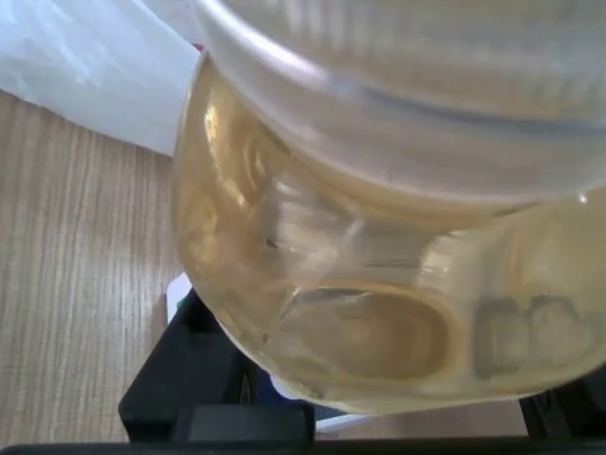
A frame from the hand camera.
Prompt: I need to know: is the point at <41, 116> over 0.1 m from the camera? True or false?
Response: true

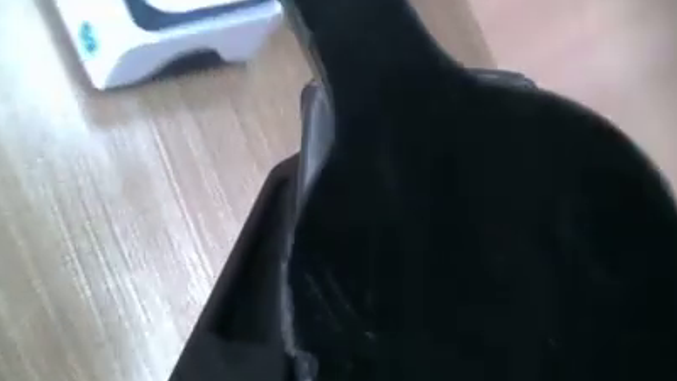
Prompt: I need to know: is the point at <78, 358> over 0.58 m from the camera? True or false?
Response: false

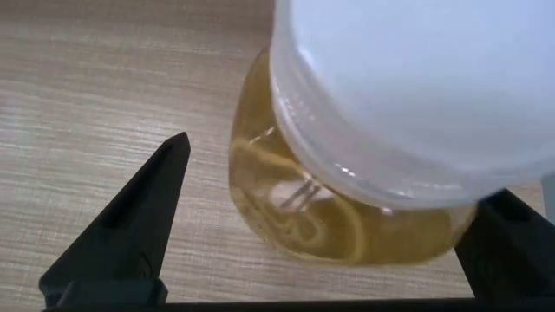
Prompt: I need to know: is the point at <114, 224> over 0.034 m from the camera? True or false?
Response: true

